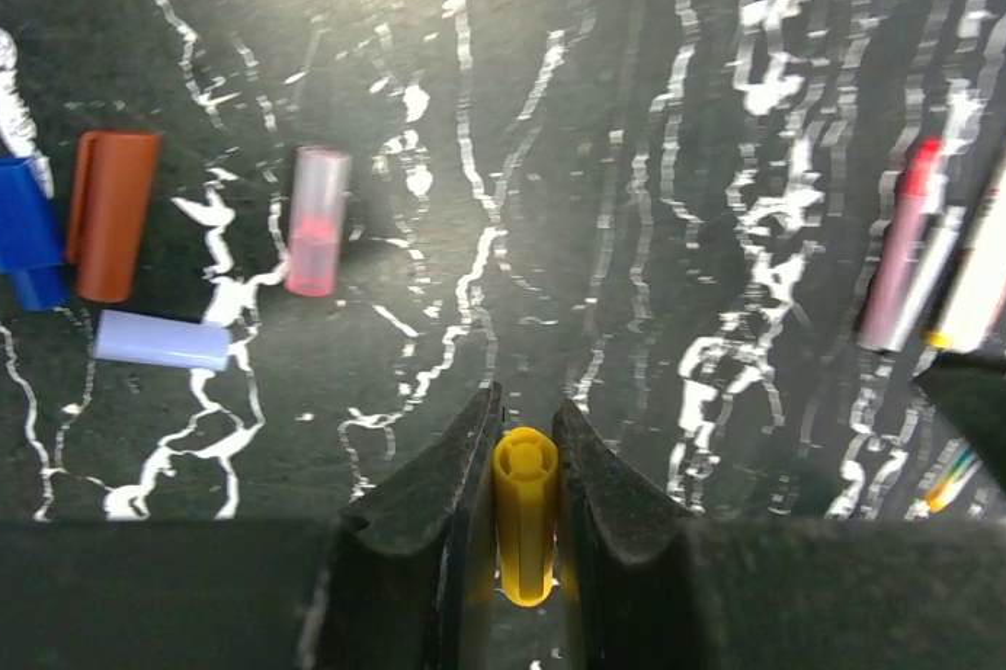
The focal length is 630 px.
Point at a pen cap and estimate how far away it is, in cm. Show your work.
Position in the image: (117, 160)
Edge pixels: (97, 299), (121, 132)
Size in pixels = sqrt((121 - 97)^2 + (299 - 132)^2) = 169 px
True size ≈ 4.0 cm
Distance = focal length * true size / size in pixels = 630 * 4.0 / 169 = 14.9 cm
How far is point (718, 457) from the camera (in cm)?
31.1
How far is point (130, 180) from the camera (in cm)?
14.2
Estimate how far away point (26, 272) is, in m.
0.139
